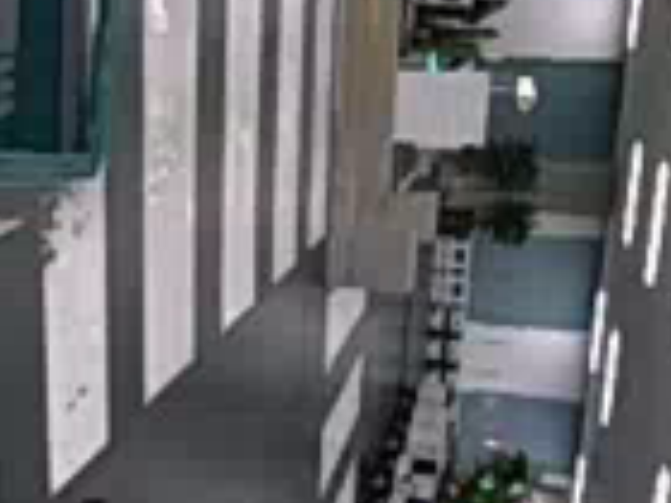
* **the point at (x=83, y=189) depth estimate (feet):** 8.9
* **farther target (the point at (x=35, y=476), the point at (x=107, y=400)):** point at (x=107, y=400)
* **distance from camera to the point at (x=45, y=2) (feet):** 1.5
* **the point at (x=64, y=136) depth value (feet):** 1.5
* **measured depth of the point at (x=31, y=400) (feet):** 8.2
